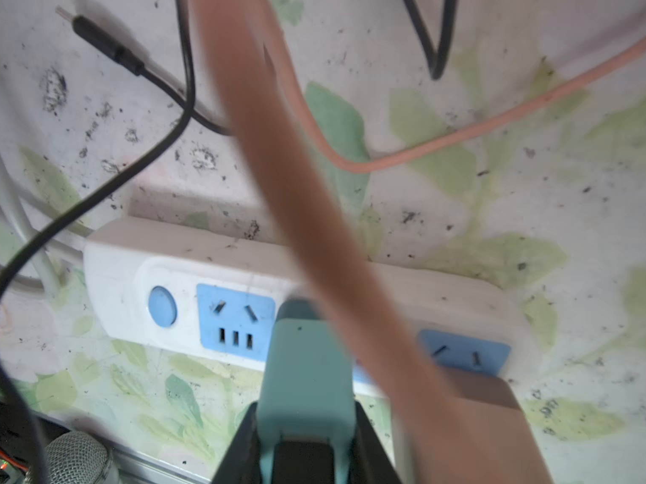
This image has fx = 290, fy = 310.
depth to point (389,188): 12 cm
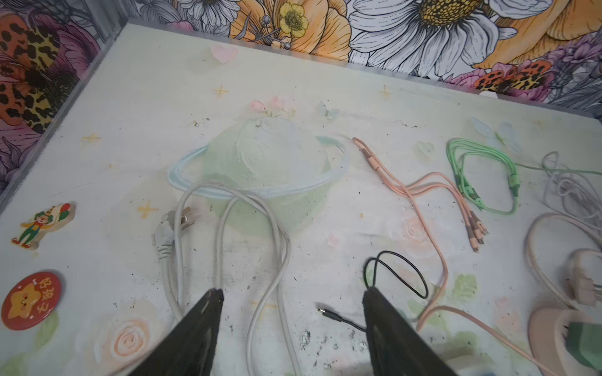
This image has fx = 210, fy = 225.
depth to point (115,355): 21 cm
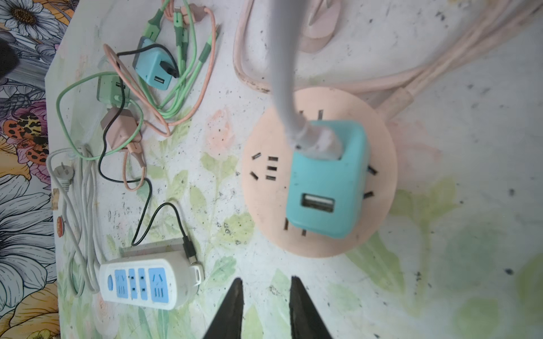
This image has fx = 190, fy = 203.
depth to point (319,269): 14 cm
